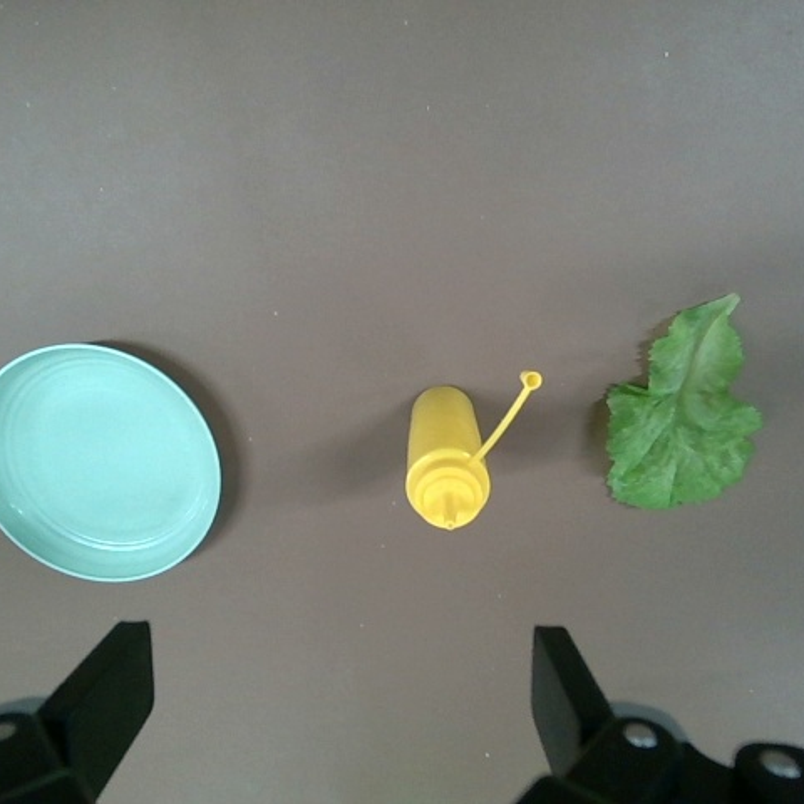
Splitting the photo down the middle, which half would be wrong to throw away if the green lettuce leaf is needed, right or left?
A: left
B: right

B

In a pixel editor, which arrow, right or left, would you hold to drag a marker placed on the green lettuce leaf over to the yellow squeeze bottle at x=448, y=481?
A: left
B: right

A

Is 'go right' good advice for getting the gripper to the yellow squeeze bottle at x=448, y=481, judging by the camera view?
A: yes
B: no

A

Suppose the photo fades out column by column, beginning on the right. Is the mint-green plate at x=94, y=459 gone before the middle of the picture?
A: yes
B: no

B

